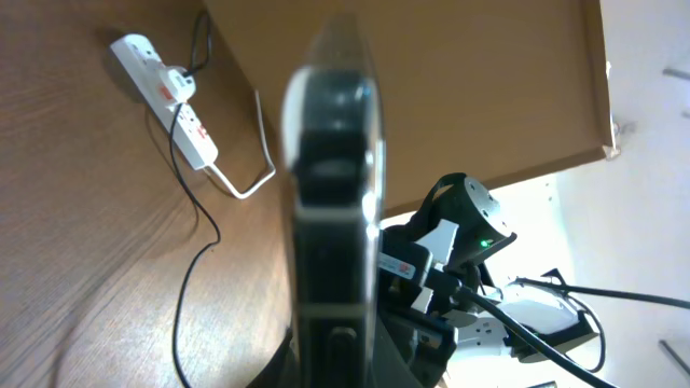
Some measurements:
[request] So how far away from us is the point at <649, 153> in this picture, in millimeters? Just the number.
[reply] 2475
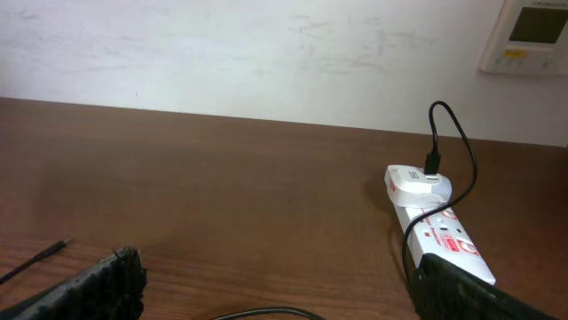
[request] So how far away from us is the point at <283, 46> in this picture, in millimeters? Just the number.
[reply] 552
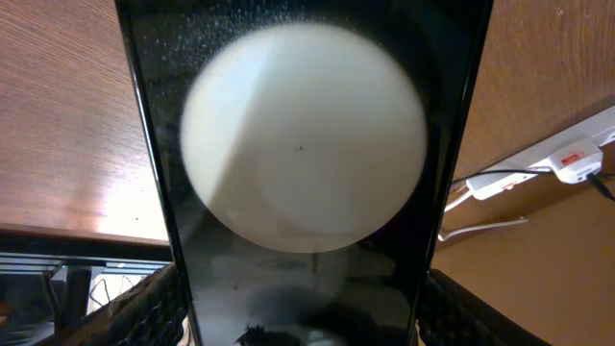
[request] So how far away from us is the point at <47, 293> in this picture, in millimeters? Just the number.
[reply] 360
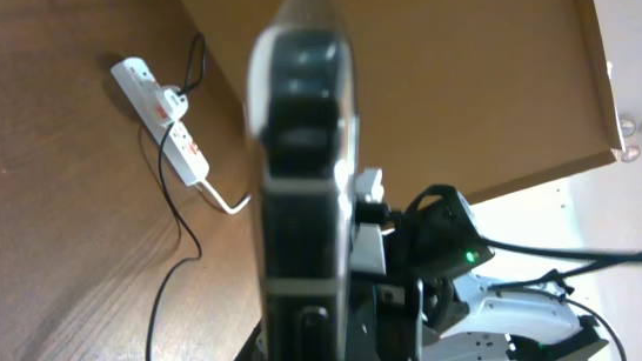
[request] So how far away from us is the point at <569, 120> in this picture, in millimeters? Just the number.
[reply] 874
